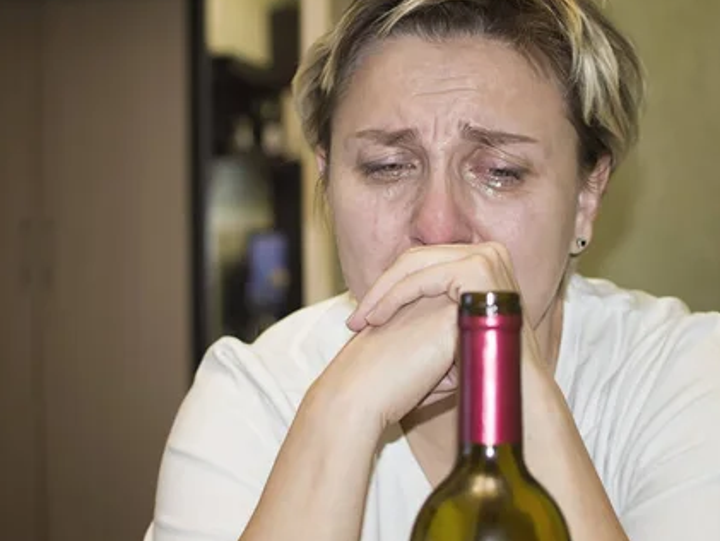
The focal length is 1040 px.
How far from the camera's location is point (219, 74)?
13.7 ft

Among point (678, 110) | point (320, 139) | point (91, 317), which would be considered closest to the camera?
point (320, 139)

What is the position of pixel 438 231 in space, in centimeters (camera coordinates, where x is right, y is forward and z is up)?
(7, 96, 4)

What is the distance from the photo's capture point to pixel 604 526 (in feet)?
2.65

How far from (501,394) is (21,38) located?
12.4 ft

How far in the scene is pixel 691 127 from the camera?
8.01 feet

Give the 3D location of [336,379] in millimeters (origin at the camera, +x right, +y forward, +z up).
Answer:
(-20, 852, -89)

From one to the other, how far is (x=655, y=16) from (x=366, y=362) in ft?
6.08

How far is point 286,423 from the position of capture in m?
1.14

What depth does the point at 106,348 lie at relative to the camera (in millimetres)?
3847

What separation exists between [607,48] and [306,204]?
1082 millimetres

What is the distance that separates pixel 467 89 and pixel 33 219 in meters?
3.17

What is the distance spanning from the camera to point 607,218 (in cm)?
242

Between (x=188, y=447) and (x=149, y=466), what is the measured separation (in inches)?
113

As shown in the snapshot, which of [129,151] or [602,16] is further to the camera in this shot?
[129,151]

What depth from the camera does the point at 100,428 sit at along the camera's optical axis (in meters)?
3.83

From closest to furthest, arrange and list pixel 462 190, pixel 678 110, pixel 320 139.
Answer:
pixel 462 190, pixel 320 139, pixel 678 110

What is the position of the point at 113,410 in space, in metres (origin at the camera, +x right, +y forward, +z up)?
(-0.90, 3.83, -0.51)

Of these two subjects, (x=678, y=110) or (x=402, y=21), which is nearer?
(x=402, y=21)

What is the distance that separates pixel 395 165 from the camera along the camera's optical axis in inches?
40.4

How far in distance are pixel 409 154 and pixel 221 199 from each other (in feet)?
10.8

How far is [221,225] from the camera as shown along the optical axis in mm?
4236
